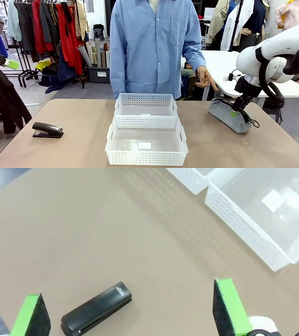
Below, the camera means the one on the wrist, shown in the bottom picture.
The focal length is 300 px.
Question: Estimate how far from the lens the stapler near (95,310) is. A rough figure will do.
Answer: 17 in

